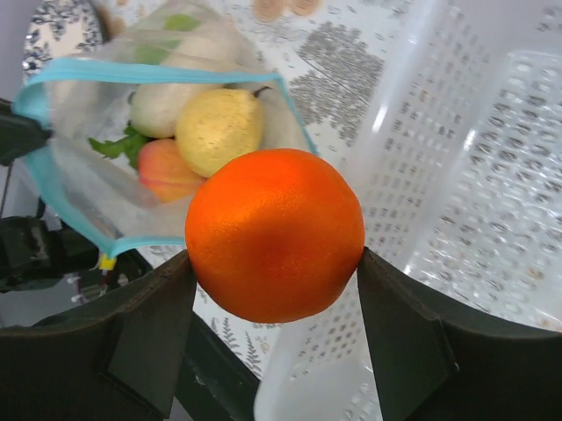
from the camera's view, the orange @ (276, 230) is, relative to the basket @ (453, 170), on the left.
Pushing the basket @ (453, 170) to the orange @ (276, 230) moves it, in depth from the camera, closer
